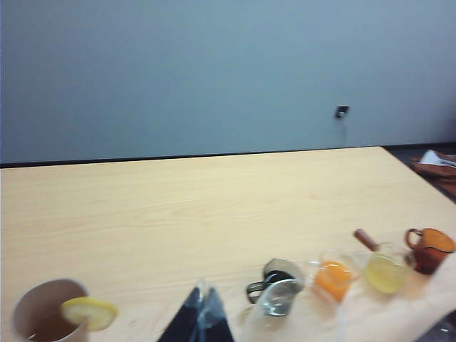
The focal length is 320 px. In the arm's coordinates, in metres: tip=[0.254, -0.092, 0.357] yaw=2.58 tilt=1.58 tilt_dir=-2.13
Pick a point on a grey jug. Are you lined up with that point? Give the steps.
Grey jug: pixel (277, 280)
Going straight down, the gripper lands: below the picture
Error right in the picture: about 0.090 m
Error up in the picture: about 0.260 m
Picture right, in the arm's axes = (cos(yaw), sin(yaw)) = (cos(2.58), sin(2.58)) = (-0.846, 0.533)
Picture up, in the arm's axes = (-sin(yaw), cos(yaw)) = (-0.533, -0.846)
Move = error right * picture right + error up * picture up = 0.090 * (-0.846, 0.533) + 0.260 * (-0.533, -0.846) = (-0.215, -0.172) m
Target = tip + move = (0.254, -0.092) + (-0.215, -0.172) = (0.039, -0.264) m
Distance to move = sqrt((-0.215)^2 + (-0.172)^2) = 0.275 m
Lined up (within 0.02 m)? 0.275 >= 0.02, so no
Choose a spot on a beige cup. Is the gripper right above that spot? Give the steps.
Beige cup: pixel (43, 313)
Going straight down, the gripper lands: below the picture
Error right in the picture: about -0.185 m
Error up in the picture: about 0.176 m
Picture right, in the arm's axes = (cos(yaw), sin(yaw)) = (cos(2.58), sin(2.58)) = (-0.846, 0.533)
Picture up, in the arm's axes = (-sin(yaw), cos(yaw)) = (-0.533, -0.846)
Move = error right * picture right + error up * picture up = -0.185 * (-0.846, 0.533) + 0.176 * (-0.533, -0.846) = (0.063, -0.248) m
Target = tip + move = (0.254, -0.092) + (0.063, -0.248) = (0.317, -0.340) m
Distance to move = sqrt(0.063^2 + (-0.248)^2) = 0.256 m
Lined up (within 0.02 m)? 0.256 >= 0.02, so no
